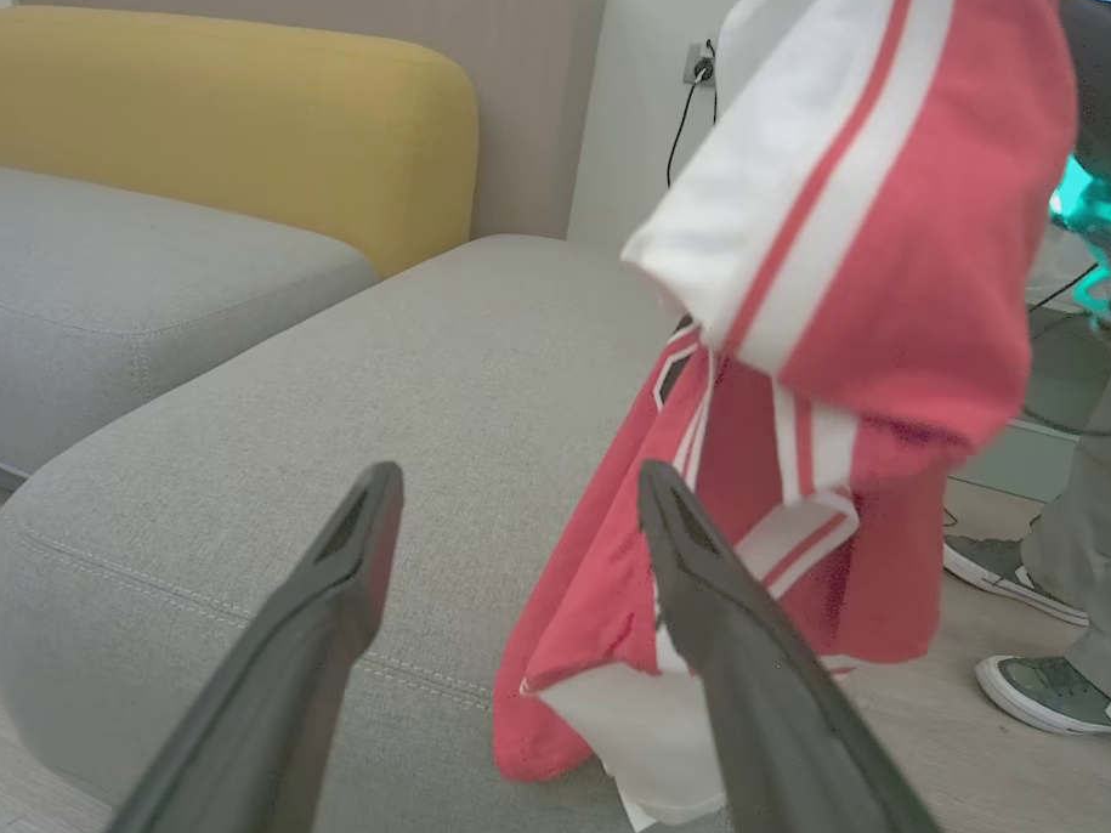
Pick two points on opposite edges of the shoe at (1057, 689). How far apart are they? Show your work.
Actual size ≈ 9.5 cm
Edges: (1056, 732), (1058, 657)
Size in the image = √((1058 − 1056)² + (732 − 657)²) = 75 px
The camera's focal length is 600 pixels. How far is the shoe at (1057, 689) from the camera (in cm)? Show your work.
Depth = focal length × actual size ÷ size in the image = 600 × 9.5 ÷ 75 = 76.0 cm
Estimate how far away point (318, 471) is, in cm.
43.2
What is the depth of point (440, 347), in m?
0.644
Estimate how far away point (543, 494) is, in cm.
44.4
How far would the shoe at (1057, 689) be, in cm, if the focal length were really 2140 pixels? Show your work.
Depth = focal length × actual size ÷ size in the image = 2140 × 9.5 ÷ 75 = 271.1 cm
